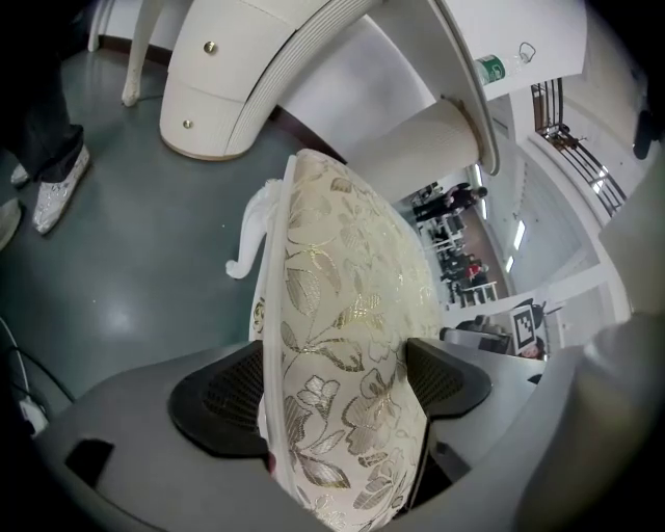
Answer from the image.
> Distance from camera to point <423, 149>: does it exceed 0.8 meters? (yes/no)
No.
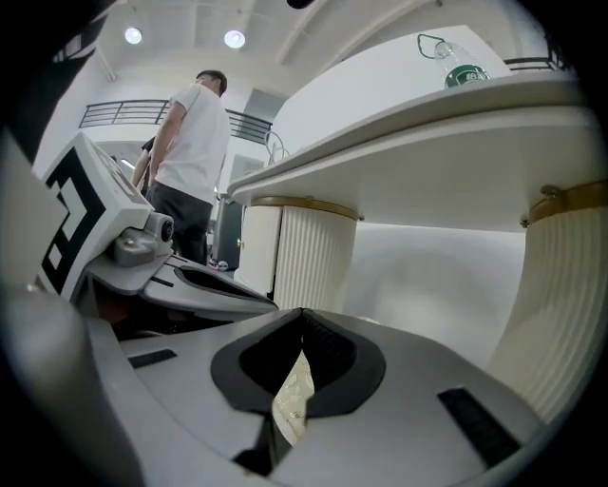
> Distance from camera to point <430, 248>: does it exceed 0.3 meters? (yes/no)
Yes.
